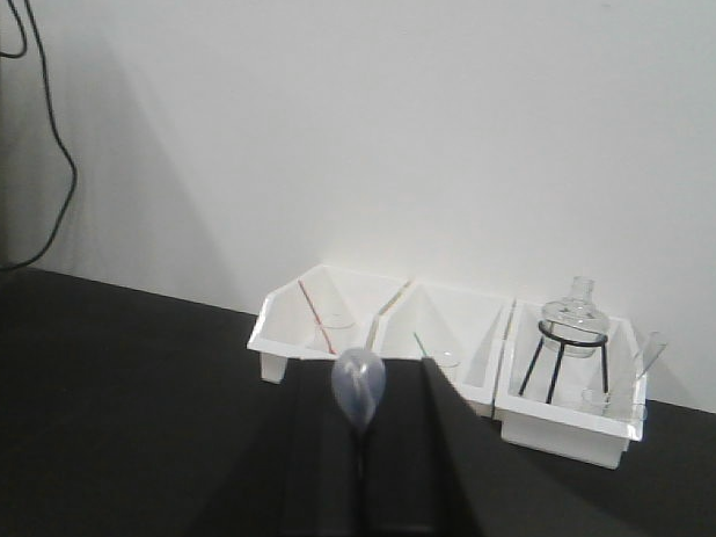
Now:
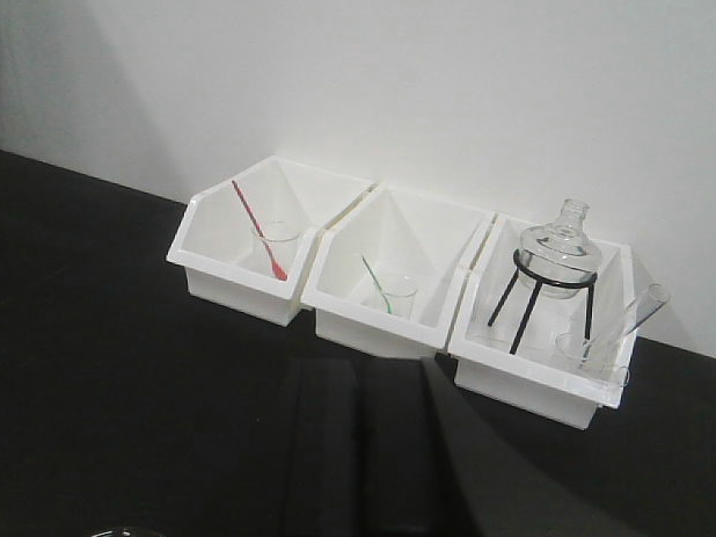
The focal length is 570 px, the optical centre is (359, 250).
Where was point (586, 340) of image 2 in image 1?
[606, 393]
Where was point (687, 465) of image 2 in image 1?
[706, 491]
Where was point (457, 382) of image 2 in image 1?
[504, 437]
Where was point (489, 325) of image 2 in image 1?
[521, 392]
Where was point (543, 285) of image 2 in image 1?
[566, 346]
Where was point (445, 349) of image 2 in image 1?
[492, 405]
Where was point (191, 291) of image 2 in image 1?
[264, 377]
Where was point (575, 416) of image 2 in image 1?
[606, 457]
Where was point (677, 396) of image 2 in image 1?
[689, 441]
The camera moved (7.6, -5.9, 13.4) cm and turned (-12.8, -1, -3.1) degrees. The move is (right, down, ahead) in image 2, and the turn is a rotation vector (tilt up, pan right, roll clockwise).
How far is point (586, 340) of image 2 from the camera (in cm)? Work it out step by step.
In image 1: (606, 393)
Lens distortion: small
Without the rotation = (606, 393) rotated by (12.8, 1, 3.1) degrees = (605, 276)
Parallax in y = 276 - 340 = -64 px
Pixels from centre = 276 - 250 = 26 px
Depth = (focal length · move down - pixels from centre · move ahead) / parallax = (570 · (-5.9) - 26 · 13.4) / (-64) = (-3363 - 348.4) / (-64) = -3711.4 / (-64) = 58.0 cm
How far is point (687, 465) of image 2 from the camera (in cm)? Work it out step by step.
In image 1: (706, 491)
Lens distortion: small
Without the rotation = (706, 491) rotated by (12.8, 1, 3.1) degrees = (686, 371)
Parallax in y = 371 - 465 = -94 px
Pixels from centre = 371 - 250 = 121 px
Depth = (focal length · move down - pixels from centre · move ahead) / parallax = (570 · (-5.9) - 121 · 13.4) / (-94) = (-3363 - 1621.4) / (-94) = -4984.4 / (-94) = 53.0 cm
